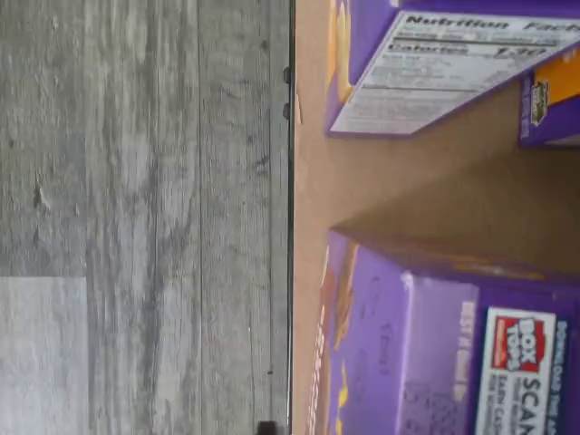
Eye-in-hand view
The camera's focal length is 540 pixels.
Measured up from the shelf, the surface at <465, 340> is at 7.9 inches.
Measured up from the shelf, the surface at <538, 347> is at 7.9 inches.
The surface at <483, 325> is 7.9 inches above the shelf.
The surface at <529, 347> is 7.9 inches above the shelf.
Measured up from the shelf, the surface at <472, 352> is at 7.9 inches.
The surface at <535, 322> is 7.9 inches above the shelf.
